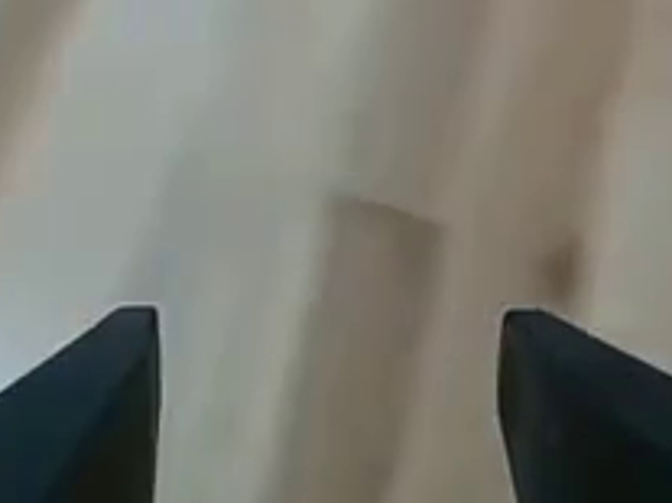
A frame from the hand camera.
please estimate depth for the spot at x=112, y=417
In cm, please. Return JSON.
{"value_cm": 7.8}

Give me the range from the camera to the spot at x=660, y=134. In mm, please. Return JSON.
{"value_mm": 346}

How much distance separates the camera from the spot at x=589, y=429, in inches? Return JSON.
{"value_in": 3.4}

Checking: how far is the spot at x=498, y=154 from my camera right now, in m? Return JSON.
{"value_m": 0.331}

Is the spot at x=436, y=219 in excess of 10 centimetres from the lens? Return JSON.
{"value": true}

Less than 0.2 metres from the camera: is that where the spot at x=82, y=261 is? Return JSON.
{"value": false}

